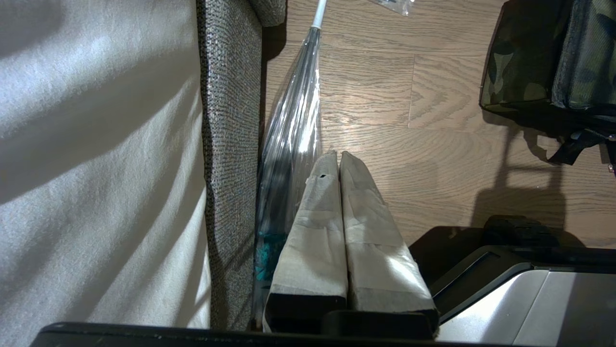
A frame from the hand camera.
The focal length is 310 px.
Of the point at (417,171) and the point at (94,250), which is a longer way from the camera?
point at (417,171)
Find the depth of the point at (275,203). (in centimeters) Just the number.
53
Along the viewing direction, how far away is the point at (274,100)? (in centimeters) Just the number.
56
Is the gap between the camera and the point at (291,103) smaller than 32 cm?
no
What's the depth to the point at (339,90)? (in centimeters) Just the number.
56
